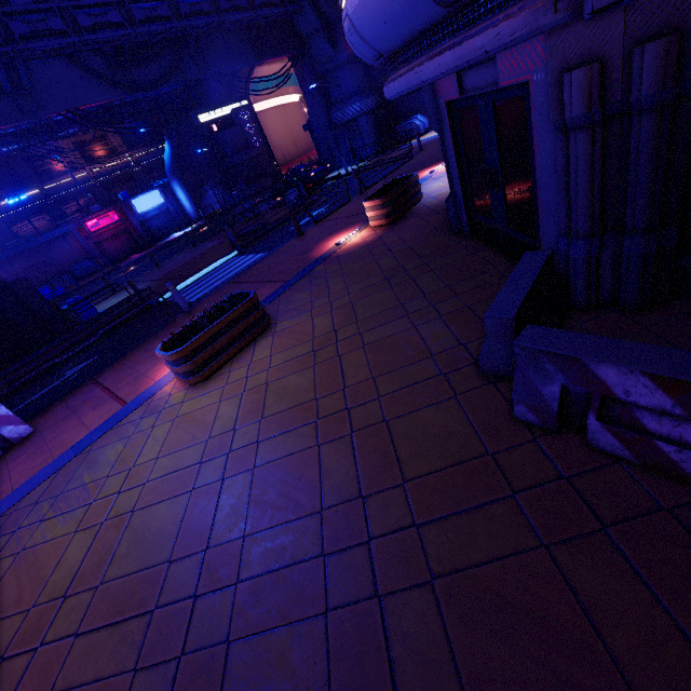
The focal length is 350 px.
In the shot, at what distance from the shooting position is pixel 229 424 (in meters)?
5.30

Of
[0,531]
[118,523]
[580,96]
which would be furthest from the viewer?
[0,531]

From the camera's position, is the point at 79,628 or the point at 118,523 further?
the point at 118,523

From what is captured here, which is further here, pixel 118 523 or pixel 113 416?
pixel 113 416

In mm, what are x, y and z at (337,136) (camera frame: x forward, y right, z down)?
(27141, -636, -16412)

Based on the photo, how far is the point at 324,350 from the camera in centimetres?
605

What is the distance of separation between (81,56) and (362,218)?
17620 mm

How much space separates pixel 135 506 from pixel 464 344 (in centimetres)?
494

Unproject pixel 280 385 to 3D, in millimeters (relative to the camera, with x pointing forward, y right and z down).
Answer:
(5652, -1069, 662)

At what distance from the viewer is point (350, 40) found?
16.0 feet

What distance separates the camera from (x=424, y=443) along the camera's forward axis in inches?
146

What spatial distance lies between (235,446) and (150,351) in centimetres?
602

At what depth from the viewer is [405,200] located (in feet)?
35.3

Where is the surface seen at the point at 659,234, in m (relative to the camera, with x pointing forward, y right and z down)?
(3.69, 3.35, -1.18)

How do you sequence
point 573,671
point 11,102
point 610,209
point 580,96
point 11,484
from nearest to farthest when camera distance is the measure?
point 573,671 < point 580,96 < point 610,209 < point 11,484 < point 11,102

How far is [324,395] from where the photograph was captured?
5.02m

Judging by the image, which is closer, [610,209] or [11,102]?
[610,209]

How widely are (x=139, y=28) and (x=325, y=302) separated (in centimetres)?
1805

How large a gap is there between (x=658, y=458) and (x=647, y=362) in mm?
775

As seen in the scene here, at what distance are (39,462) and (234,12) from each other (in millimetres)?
24029

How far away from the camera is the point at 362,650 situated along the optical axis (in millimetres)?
2486

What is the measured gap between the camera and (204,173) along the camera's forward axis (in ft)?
132

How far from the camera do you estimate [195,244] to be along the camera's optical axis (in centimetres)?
2502
